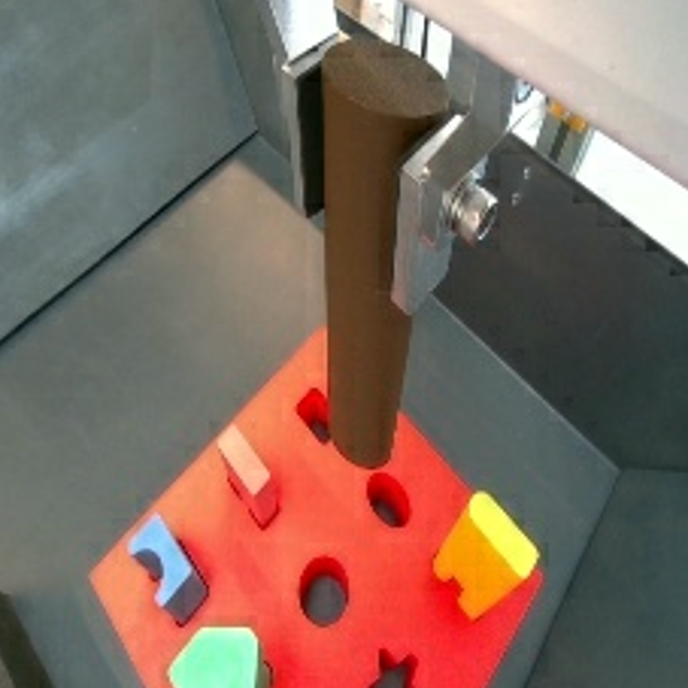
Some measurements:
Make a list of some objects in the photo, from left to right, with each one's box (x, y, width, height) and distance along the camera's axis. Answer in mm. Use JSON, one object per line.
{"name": "blue arch block", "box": [130, 515, 76, 109], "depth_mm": 290}
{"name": "red rectangular block", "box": [218, 424, 61, 103], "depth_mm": 310}
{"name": "yellow block", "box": [433, 491, 106, 130], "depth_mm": 259}

